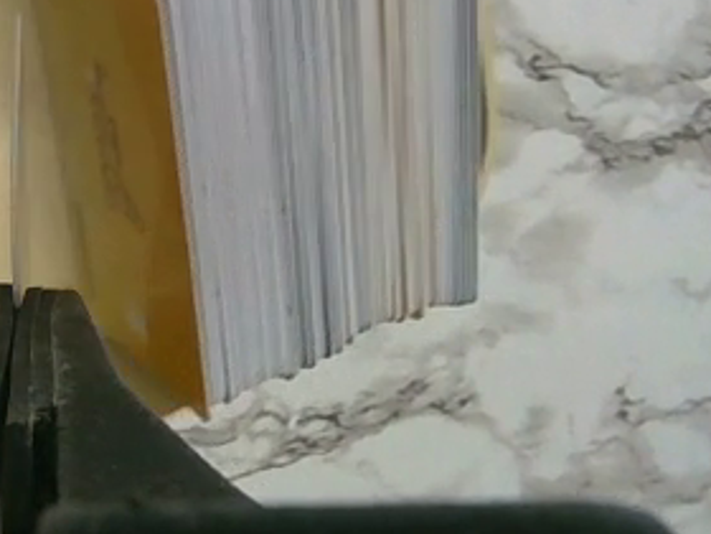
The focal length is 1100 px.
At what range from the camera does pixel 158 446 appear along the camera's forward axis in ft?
0.296

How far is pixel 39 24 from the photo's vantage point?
0.210 meters

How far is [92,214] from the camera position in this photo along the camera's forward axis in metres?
0.222

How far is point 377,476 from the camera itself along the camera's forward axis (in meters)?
0.338

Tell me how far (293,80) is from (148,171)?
0.030 metres

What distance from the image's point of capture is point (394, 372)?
0.323 metres

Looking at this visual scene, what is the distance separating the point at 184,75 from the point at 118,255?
55 mm

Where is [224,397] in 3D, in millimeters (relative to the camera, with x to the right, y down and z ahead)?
(-25, 24, 209)

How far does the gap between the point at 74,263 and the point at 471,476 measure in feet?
0.555

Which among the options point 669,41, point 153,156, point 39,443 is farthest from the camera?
point 669,41

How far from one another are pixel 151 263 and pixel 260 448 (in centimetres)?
11.1

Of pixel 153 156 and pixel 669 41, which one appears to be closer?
pixel 153 156

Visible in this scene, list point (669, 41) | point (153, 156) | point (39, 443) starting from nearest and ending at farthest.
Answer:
point (39, 443) < point (153, 156) < point (669, 41)

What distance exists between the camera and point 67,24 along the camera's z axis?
0.200m

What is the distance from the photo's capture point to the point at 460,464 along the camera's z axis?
356 mm

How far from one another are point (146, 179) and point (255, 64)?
0.099 feet

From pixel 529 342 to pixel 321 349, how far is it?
0.143m

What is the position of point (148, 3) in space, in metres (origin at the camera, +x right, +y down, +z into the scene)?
(-0.032, -0.042, 0.171)

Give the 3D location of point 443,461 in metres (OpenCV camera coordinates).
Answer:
(0.024, 0.057, 0.351)

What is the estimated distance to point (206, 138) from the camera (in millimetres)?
183

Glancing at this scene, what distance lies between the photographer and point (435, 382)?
0.335 meters
